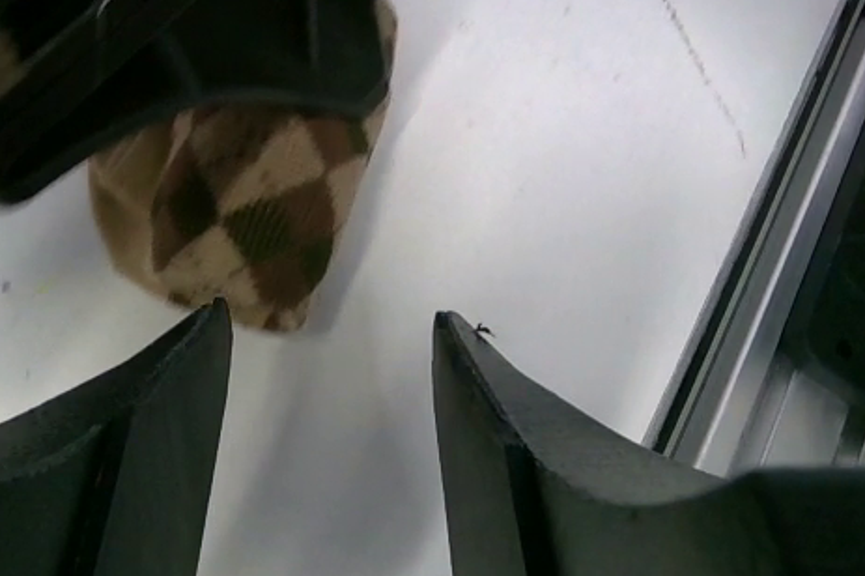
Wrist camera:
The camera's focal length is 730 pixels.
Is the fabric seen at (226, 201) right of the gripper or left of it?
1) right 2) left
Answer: 2
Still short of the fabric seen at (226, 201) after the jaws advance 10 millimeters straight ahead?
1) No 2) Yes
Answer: 2
